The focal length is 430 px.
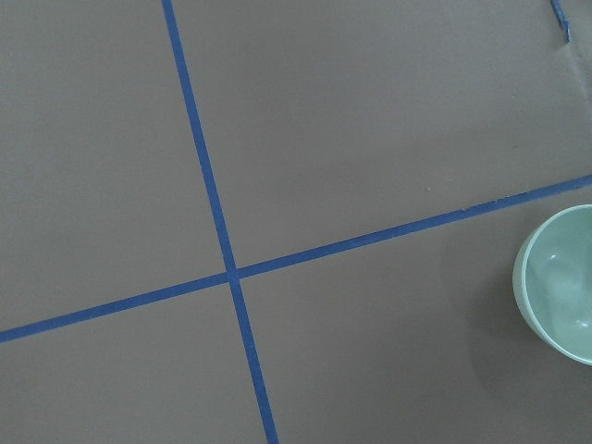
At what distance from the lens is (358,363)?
401mm

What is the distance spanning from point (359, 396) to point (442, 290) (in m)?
0.13

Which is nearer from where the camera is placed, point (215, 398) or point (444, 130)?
point (215, 398)

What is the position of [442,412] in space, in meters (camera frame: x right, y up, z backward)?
(0.134, -0.173, -0.395)

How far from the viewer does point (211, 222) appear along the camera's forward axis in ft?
1.38

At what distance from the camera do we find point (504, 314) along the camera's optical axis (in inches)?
16.14

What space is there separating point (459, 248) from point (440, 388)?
13.2 cm

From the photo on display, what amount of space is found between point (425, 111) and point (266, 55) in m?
0.17

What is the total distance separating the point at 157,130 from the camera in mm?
433

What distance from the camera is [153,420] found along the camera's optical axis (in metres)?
0.39

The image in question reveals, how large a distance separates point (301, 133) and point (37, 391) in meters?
0.35

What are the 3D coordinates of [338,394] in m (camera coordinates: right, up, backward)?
(0.038, -0.157, -0.397)

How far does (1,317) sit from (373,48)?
1.482 feet

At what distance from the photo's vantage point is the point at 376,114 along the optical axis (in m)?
0.44

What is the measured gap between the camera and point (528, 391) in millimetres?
399

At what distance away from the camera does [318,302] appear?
0.41m

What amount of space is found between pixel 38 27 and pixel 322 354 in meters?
0.44

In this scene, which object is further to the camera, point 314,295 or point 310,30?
point 310,30

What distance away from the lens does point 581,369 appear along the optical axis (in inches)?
15.87

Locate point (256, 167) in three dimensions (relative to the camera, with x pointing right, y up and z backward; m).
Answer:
(-0.040, 0.056, -0.428)

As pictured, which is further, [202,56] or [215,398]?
[202,56]
